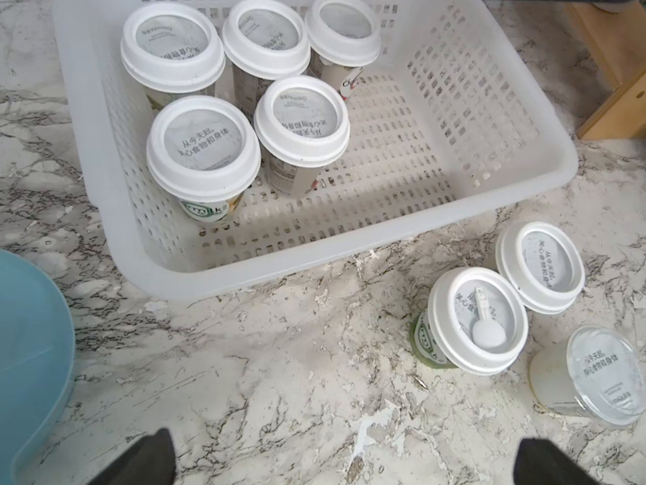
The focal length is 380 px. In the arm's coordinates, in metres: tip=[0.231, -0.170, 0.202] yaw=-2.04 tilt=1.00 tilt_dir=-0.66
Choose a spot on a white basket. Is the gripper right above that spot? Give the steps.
White basket: pixel (459, 145)
Where the gripper would land: (267, 461)
Error right in the picture ≈ 0.163 m
Error up in the picture ≈ 0.261 m
Picture right, in the arm's axes = (cos(yaw), sin(yaw)) = (cos(-2.04), sin(-2.04)) = (-0.452, -0.892)
Picture up, in the arm's axes = (-sin(yaw), cos(yaw)) = (0.892, -0.452)
Move = error right · picture right + error up · picture up = 0.163 · (-0.452, -0.892) + 0.261 · (0.892, -0.452) = (0.159, -0.263) m
Target = tip + move = (0.231, -0.170) + (0.159, -0.263) = (0.390, -0.433) m
Length of the move = √(0.159² + (-0.263)²) = 0.307 m
Lined up (within 0.02 m)? 0.307 ≥ 0.02, so no
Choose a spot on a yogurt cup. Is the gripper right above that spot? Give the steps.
Yogurt cup: pixel (202, 155)
Where the gripper would land: (267, 461)
Error right in the picture ≈ -0.065 m
Error up in the picture ≈ 0.159 m
Picture right, in the arm's axes = (cos(yaw), sin(yaw)) = (cos(-2.04), sin(-2.04)) = (-0.452, -0.892)
Picture up, in the arm's axes = (-sin(yaw), cos(yaw)) = (0.892, -0.452)
Move = error right · picture right + error up · picture up = -0.065 · (-0.452, -0.892) + 0.159 · (0.892, -0.452) = (0.171, -0.014) m
Target = tip + move = (0.231, -0.170) + (0.171, -0.014) = (0.402, -0.184) m
Length of the move = √(0.171² + (-0.014)²) = 0.172 m
Lined up (within 0.02 m)? 0.172 ≥ 0.02, so no
